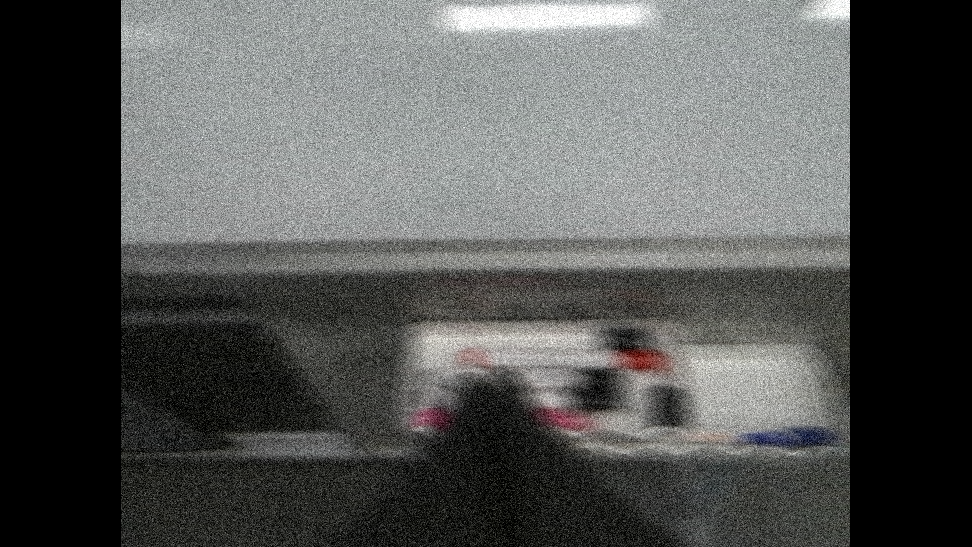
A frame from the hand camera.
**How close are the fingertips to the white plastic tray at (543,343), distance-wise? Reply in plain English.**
The gap between the jaw tips and the white plastic tray at (543,343) is about 31.0 centimeters.

